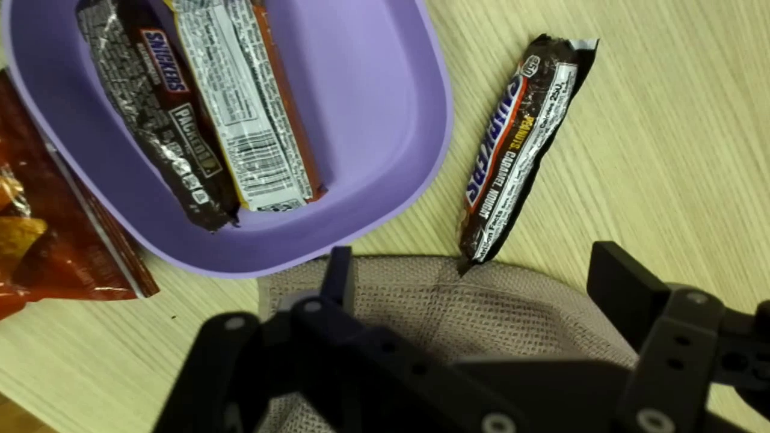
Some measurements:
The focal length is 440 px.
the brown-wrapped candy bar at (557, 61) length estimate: 12.3 centimeters.
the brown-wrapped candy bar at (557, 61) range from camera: 21.3 centimeters.
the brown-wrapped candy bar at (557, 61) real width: 3.4 centimeters.
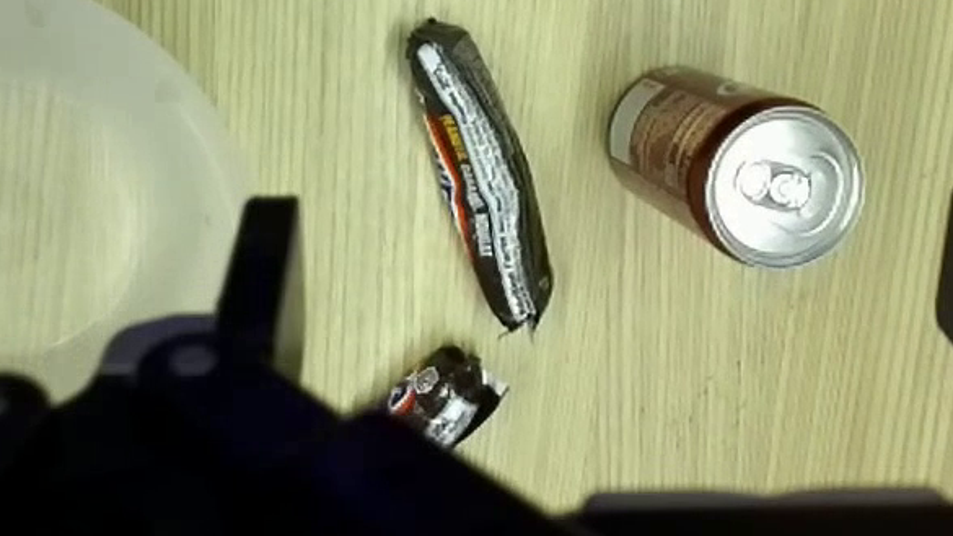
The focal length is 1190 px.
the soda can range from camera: 37.9 centimeters.
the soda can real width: 5.1 centimeters.
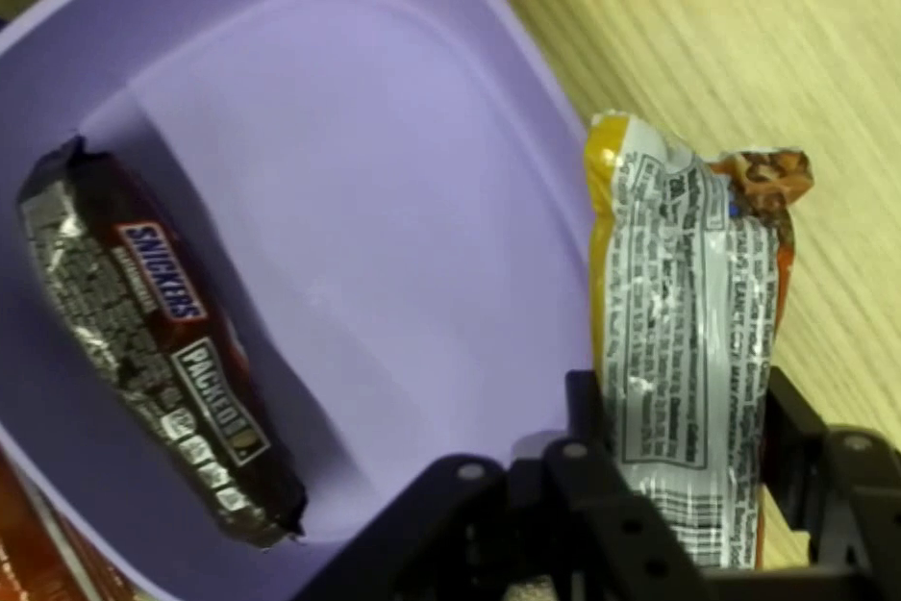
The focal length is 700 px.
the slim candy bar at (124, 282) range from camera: 19.0 centimeters.
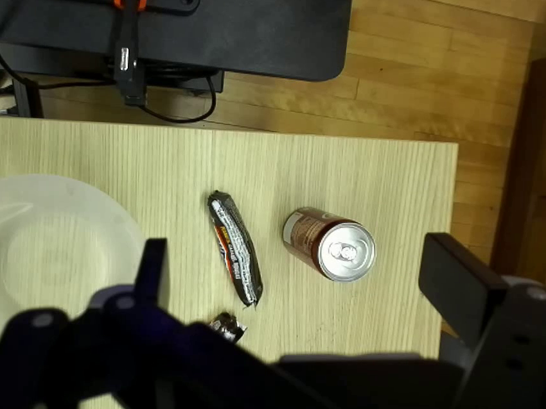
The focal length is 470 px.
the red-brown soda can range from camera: 40.9 centimeters.
